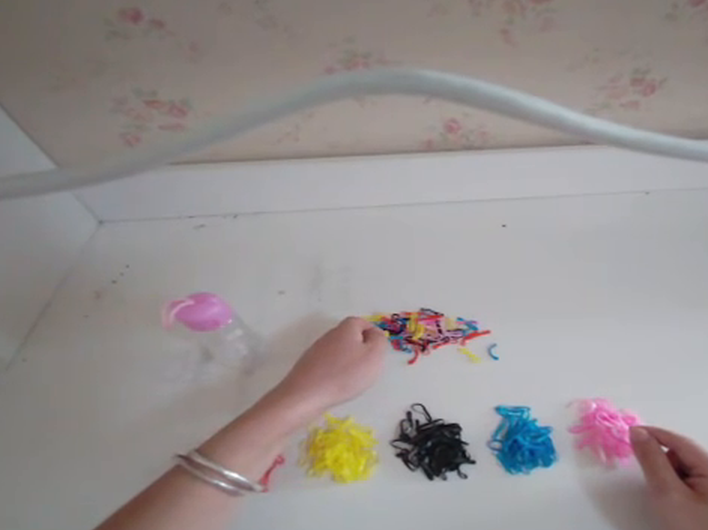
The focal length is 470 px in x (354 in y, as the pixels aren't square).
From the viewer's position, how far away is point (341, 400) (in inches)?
14.25

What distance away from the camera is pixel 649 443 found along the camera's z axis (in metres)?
0.321

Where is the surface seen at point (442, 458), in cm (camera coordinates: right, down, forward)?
(7.5, 21.4, 37.8)

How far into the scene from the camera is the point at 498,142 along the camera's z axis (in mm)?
600

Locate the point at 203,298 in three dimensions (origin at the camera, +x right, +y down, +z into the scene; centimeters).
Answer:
(-11.3, 3.5, 38.9)

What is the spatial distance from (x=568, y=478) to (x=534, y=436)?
0.048 metres

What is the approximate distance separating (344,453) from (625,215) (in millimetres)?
530

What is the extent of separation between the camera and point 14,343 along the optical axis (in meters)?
0.570

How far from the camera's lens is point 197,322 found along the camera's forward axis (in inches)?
15.18

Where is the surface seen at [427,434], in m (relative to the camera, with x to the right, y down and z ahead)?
(0.065, 0.193, 0.390)

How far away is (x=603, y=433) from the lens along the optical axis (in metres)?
0.366

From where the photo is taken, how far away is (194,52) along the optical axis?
0.504 metres

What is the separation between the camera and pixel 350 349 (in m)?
0.379

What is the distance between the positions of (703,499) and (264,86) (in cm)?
62.6

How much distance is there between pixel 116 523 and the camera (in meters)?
0.282
